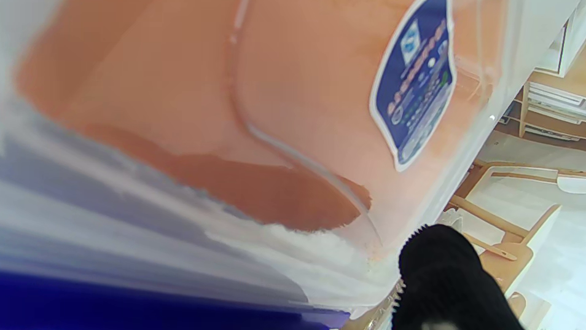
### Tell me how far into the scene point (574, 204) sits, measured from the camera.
Approximately 52.4 cm

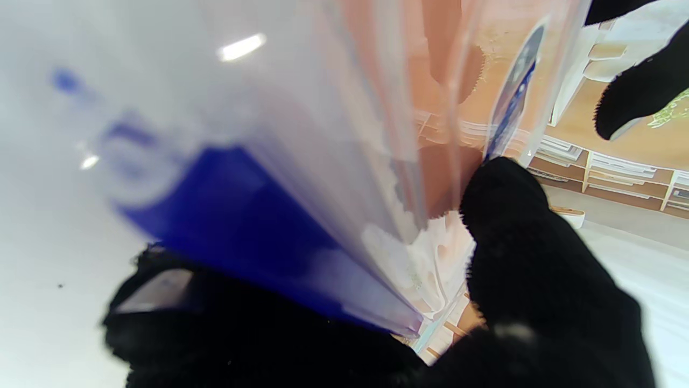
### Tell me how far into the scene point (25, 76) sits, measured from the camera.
Approximately 6.5 cm

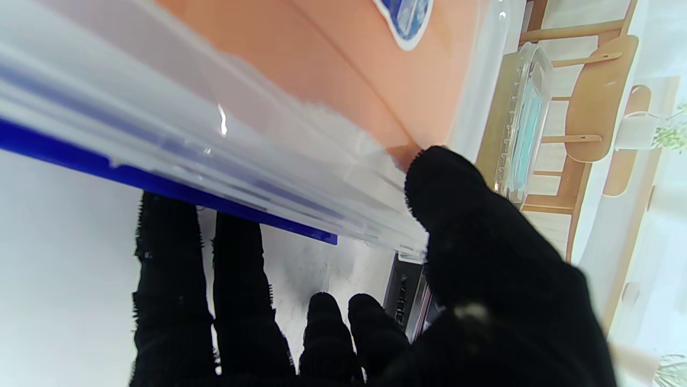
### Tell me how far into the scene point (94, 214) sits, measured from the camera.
Approximately 10.0 cm

